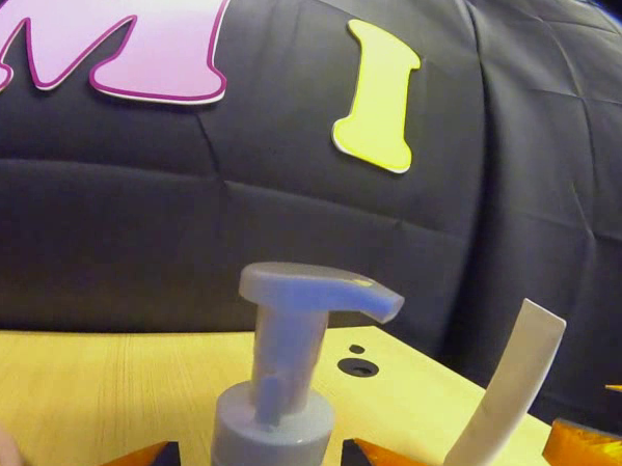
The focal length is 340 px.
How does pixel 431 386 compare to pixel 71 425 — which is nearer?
pixel 71 425

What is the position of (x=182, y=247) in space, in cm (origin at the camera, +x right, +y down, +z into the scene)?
(-14.7, 1.6, 36.2)

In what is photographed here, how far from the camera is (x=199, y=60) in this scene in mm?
326

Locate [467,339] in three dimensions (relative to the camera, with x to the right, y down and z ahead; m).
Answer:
(0.332, 0.228, 0.599)

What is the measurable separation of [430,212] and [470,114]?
27.4 centimetres

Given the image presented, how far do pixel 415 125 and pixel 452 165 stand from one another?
0.114 metres

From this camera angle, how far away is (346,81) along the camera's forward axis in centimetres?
43.0

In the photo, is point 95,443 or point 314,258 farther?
point 314,258

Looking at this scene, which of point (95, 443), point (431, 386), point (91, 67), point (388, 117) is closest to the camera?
point (95, 443)

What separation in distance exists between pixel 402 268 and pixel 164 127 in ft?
1.353

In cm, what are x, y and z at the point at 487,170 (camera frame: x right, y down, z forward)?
(36.8, -16.2, 61.7)

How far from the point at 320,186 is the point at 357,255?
0.414 ft

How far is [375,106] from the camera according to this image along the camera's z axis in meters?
0.459

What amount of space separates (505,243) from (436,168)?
0.228 metres

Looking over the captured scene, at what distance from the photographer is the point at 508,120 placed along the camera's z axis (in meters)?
0.614

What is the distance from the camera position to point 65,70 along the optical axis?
0.806ft

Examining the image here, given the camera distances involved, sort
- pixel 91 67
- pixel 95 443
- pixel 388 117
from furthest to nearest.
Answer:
pixel 388 117
pixel 91 67
pixel 95 443

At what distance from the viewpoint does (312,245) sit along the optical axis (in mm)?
437

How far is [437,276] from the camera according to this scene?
1.862 feet

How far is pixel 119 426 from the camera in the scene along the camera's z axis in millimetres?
190

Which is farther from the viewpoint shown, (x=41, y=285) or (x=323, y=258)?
(x=323, y=258)

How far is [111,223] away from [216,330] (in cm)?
21.1

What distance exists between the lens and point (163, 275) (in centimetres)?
35.9
